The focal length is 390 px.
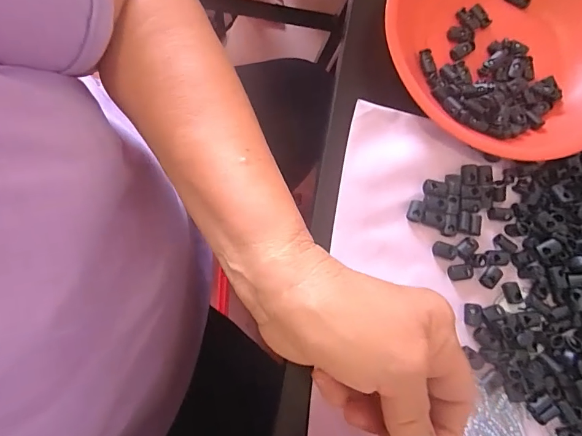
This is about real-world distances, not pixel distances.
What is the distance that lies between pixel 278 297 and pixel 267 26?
113.9cm

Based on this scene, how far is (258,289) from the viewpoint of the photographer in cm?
19.6

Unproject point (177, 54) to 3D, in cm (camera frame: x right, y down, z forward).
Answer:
(-6.7, -9.7, 21.8)

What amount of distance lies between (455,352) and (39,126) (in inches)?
9.18

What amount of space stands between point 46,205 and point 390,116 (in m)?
0.240

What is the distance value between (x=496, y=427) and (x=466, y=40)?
0.927 feet

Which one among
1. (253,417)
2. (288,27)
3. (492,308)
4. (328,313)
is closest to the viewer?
(328,313)

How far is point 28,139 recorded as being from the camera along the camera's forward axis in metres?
0.173

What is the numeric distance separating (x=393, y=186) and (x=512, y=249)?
0.096 meters

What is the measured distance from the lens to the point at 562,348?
0.286 m

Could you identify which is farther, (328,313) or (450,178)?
(450,178)

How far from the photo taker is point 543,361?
11.23 inches

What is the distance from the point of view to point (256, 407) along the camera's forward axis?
1.707ft

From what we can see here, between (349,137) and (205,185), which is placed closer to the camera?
(205,185)

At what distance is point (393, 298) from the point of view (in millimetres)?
190

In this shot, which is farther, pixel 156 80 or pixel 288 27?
pixel 288 27

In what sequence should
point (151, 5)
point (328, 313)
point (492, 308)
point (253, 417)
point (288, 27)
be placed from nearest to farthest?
point (328, 313) → point (151, 5) → point (492, 308) → point (253, 417) → point (288, 27)

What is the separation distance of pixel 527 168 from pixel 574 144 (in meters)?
0.037

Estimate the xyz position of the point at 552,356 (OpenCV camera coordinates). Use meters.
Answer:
(0.175, 0.092, 0.285)

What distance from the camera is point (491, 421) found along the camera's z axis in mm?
275

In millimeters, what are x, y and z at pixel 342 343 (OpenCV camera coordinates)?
(22, 54, 177)

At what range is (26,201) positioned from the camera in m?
0.173

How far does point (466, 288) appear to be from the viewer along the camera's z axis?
290mm
